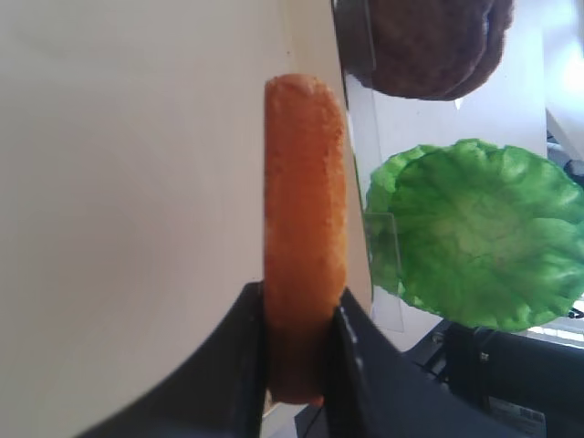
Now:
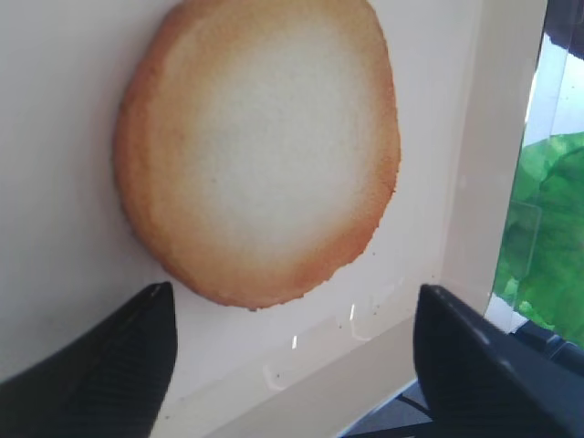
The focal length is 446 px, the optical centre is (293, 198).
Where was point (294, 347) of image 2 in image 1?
hidden
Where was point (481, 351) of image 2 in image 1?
on the gripper
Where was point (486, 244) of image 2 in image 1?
[357, 252]
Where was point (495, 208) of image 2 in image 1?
[354, 221]
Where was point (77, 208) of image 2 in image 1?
out of view
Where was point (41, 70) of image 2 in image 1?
out of view
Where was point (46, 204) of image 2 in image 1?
out of view
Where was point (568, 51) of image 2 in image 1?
[376, 91]
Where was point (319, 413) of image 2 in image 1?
hidden
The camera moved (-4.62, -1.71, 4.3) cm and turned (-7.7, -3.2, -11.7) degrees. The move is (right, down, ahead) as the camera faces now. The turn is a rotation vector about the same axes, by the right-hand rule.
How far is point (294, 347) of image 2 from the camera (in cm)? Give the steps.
Match in image 1: hidden, so can't triangulate
Depth ≈ 17.6 cm
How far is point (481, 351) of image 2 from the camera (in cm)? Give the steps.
Match in image 1: it moves with the camera, so can't triangulate
Depth ≈ 8.4 cm
